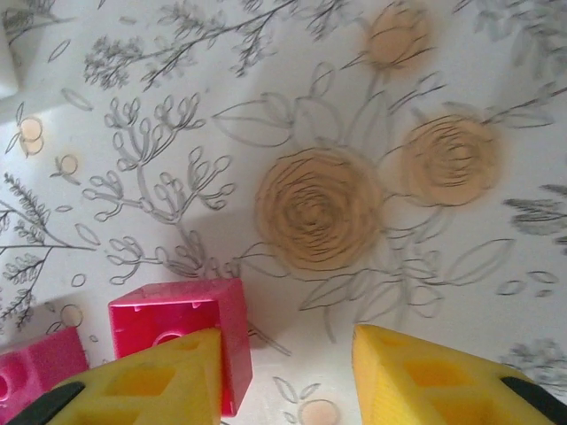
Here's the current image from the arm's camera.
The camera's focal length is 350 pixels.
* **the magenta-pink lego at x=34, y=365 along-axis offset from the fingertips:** 8 millimetres
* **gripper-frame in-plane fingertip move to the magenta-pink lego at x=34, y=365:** left: 80 millimetres and down: 17 millimetres
